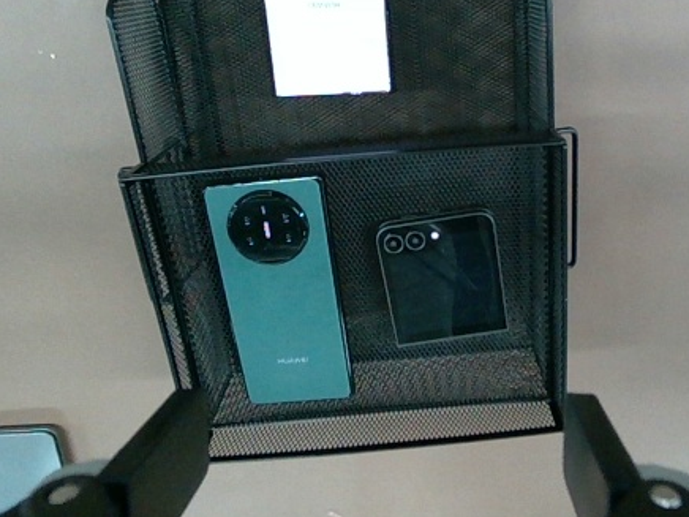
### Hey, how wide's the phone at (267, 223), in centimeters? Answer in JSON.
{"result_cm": 6.9}

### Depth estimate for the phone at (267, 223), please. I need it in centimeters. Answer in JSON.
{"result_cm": 37.3}

